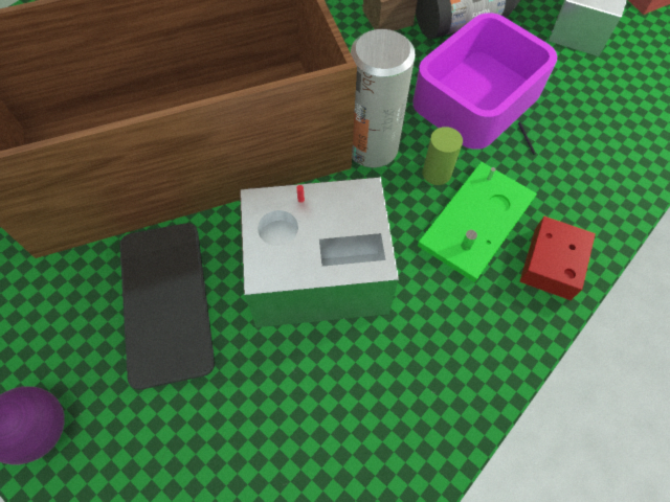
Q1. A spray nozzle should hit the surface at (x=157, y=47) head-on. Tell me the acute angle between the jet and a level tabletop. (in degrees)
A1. 0 degrees

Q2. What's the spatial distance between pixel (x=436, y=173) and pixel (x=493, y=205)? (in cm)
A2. 6.4 cm

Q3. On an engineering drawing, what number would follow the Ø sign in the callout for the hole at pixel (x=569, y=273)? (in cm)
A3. 1.0 cm

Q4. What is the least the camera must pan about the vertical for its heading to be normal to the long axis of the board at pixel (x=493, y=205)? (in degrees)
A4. 53 degrees

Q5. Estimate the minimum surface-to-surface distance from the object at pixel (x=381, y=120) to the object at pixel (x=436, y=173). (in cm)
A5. 3.0 cm

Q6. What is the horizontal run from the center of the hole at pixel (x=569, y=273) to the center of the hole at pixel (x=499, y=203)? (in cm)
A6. 9.4 cm

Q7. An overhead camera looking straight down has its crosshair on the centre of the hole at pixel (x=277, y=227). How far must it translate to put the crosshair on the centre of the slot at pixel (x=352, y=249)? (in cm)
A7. 6.2 cm

